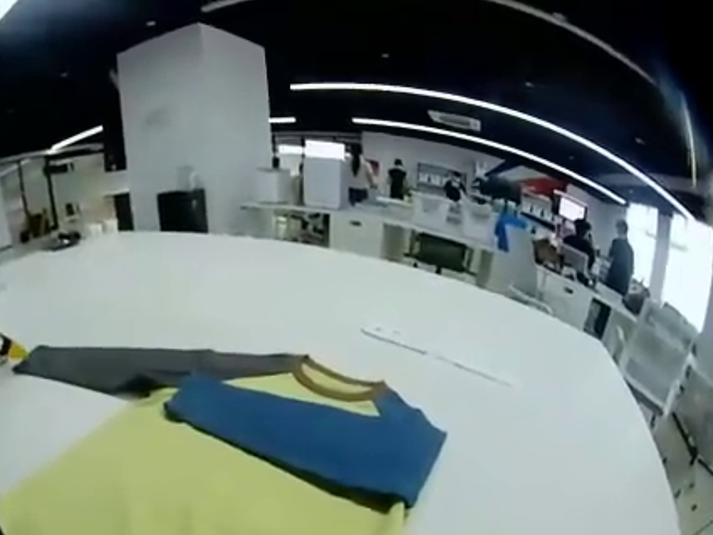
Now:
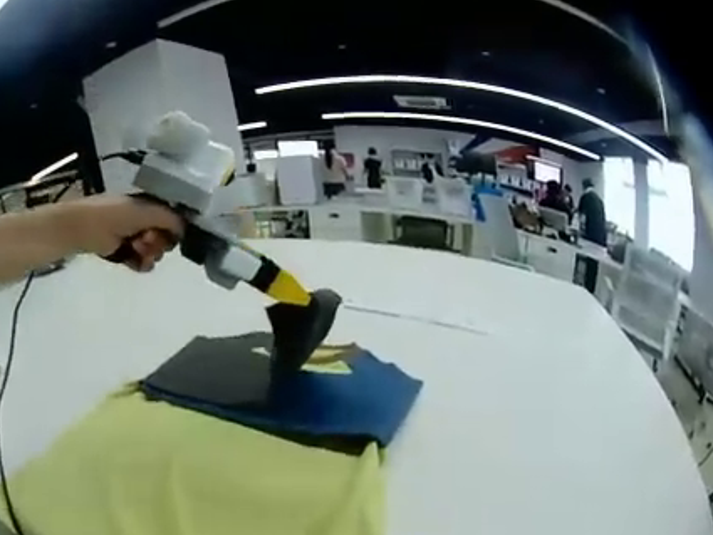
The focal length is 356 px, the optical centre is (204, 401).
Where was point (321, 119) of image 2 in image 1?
[351, 123]
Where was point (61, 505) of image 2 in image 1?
[74, 530]
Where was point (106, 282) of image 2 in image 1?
[121, 266]
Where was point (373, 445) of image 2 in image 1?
[400, 505]
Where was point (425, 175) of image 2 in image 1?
[448, 193]
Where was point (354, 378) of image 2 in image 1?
[382, 422]
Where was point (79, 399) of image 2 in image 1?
[93, 406]
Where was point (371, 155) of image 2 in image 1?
[397, 165]
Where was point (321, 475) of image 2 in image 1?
[344, 528]
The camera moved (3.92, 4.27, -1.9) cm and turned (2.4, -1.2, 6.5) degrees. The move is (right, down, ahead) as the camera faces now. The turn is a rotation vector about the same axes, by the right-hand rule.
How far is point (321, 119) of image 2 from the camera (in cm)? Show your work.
Match in image 1: (351, 123)
Lens distortion: too large to triangulate
Estimated depth: about 470.4 cm
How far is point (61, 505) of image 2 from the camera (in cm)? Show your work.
Match in image 1: (74, 530)
Lens distortion: too large to triangulate
Estimated depth: about 31.1 cm
